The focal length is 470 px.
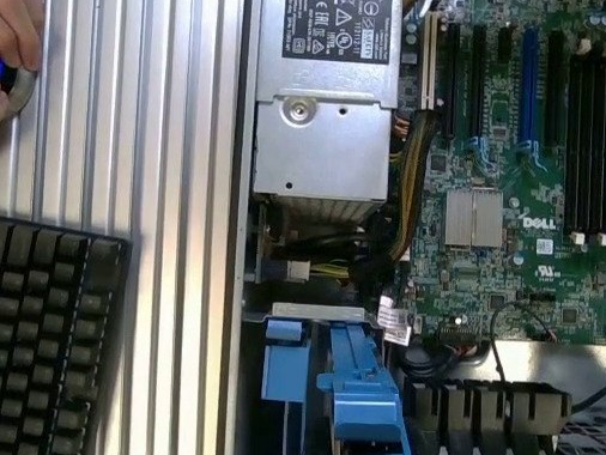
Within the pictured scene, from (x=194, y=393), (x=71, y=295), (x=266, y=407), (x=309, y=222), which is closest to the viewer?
(x=266, y=407)

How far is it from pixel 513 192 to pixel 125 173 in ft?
1.013

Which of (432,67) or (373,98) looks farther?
(432,67)

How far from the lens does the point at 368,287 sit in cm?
31.4

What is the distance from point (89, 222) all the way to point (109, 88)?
0.111 m

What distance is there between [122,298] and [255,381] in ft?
0.606

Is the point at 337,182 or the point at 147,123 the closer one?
the point at 337,182

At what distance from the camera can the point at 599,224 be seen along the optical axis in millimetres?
350

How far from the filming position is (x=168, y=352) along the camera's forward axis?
0.380 metres

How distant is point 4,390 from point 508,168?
0.412 metres

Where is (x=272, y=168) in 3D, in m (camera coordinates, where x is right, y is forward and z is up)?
(-0.014, 0.219, 0.027)

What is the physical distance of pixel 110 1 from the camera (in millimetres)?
400

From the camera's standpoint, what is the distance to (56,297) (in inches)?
13.64

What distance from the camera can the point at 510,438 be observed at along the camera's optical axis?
0.904ft

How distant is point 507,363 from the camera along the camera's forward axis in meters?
0.363

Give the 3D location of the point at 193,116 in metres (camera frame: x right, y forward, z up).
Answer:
(-0.089, 0.394, 0.090)

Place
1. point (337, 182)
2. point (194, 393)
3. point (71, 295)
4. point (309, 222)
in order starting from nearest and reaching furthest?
point (337, 182), point (309, 222), point (71, 295), point (194, 393)

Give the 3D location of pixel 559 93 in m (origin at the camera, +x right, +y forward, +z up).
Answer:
(0.201, 0.361, 0.104)

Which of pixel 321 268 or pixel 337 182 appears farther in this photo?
pixel 321 268

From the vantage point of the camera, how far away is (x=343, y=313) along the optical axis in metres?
0.222

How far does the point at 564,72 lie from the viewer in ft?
1.188

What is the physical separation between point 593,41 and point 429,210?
0.609 ft

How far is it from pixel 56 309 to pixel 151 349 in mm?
76
